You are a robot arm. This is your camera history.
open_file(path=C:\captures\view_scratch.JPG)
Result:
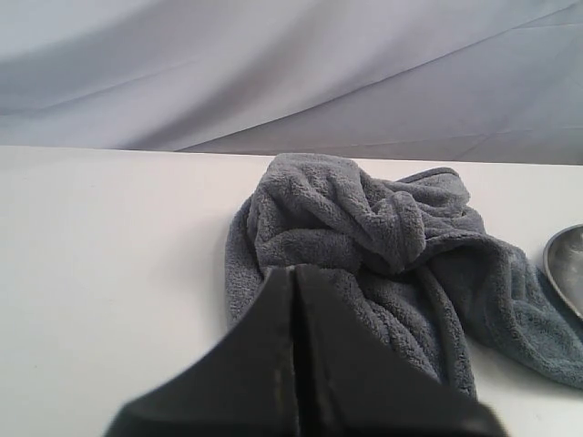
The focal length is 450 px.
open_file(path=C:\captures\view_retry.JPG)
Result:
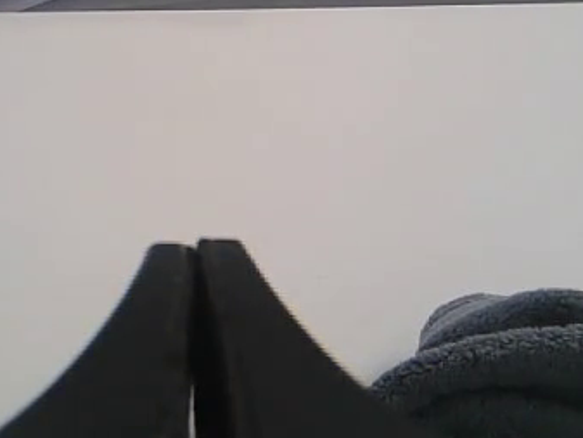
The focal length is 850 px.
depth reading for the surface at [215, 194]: 48.0 centimeters
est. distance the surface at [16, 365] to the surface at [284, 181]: 18.5 centimeters
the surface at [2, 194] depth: 48.0 centimeters
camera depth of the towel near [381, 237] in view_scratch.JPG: 35.0 centimeters
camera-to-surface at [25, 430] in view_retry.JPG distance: 6.9 centimeters
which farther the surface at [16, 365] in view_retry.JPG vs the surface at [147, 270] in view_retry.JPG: the surface at [16, 365] in view_retry.JPG
